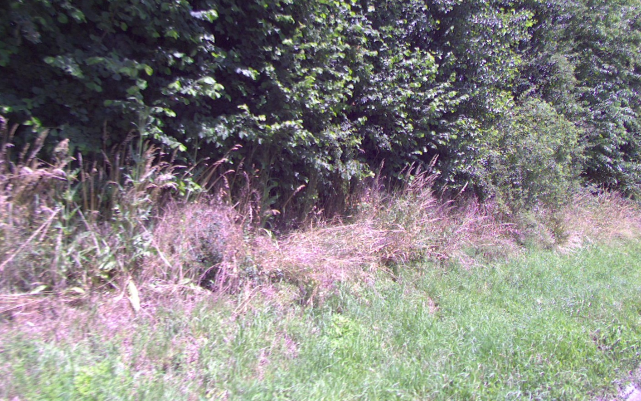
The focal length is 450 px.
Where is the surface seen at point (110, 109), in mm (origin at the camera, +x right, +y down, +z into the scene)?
(-2078, -866, 4372)

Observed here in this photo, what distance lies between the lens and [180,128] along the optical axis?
492 centimetres

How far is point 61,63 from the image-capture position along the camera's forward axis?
12.5 feet

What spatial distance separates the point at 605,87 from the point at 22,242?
661 inches

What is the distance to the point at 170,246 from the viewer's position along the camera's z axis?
4.55 metres

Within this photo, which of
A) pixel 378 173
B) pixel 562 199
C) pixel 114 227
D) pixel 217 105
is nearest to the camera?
pixel 114 227

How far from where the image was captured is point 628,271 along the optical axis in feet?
29.8

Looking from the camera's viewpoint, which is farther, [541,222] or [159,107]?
[541,222]

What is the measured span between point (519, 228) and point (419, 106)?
3370 mm

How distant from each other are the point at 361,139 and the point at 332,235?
4.82 ft

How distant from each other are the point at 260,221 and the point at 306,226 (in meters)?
0.93

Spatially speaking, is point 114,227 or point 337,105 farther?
point 337,105

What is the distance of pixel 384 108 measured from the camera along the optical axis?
24.2ft

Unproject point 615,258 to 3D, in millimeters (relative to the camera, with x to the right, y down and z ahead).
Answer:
(6532, 1242, 10189)

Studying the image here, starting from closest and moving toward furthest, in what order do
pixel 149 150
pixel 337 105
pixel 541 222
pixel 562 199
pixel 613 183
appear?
pixel 149 150, pixel 337 105, pixel 541 222, pixel 562 199, pixel 613 183

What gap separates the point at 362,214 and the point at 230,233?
2.72 meters

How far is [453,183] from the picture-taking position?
30.7ft

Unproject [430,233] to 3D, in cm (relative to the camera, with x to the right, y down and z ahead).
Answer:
(163, 48, 675)

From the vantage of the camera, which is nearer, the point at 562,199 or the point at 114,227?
the point at 114,227

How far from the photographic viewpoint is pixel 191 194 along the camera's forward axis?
16.6ft

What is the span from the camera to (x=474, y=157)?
9.71 m

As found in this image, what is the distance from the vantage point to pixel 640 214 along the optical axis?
1844 centimetres

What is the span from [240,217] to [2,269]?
2.41 m
